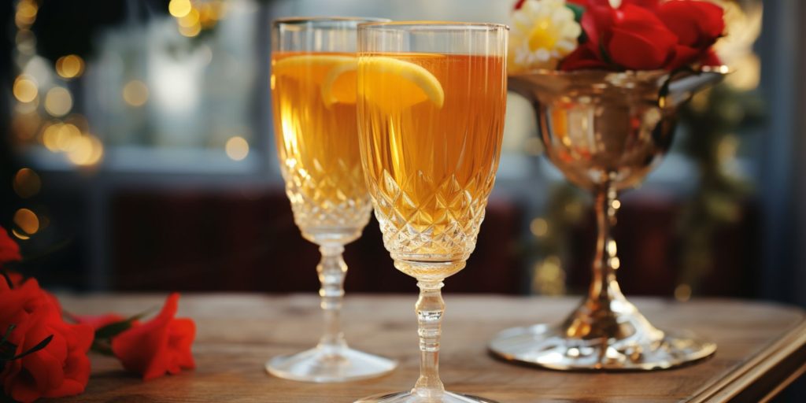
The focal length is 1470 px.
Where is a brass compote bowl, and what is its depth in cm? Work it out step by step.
Pixel: (605, 167)
Opposite edges: (598, 367), (610, 72)
Size in pixels = sqrt((610 - 598)^2 + (367 - 72)^2) = 295 px
Real size: about 15.2 cm
Distance from the camera = focal length * real size / size in pixels = 1470 * 15.2 / 295 = 75.7 cm
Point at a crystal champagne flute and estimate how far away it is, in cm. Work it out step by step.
Pixel: (321, 175)
Opposite edges: (311, 18), (334, 378)
Size in pixels = sqrt((334 - 311)^2 + (378 - 18)^2) = 361 px
Real size: about 17.8 cm
Distance from the camera = focal length * real size / size in pixels = 1470 * 17.8 / 361 = 72.5 cm
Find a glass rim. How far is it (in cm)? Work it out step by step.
Pixel: (432, 25)
Opposite edges: (358, 25), (508, 27)
Size in pixels = sqrt((508 - 358)^2 + (27 - 25)^2) = 150 px
Real size: about 6.4 cm
Distance from the camera = focal length * real size / size in pixels = 1470 * 6.4 / 150 = 62.7 cm
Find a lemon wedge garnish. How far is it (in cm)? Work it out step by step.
Pixel: (398, 83)
Opposite edges: (361, 72), (444, 94)
Size in pixels = sqrt((444 - 361)^2 + (94 - 72)^2) = 86 px
Real size: about 3.7 cm
Distance from the camera = focal length * real size / size in pixels = 1470 * 3.7 / 86 = 63.2 cm
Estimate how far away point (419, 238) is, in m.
0.65
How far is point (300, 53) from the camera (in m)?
0.72
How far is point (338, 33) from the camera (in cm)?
72.0
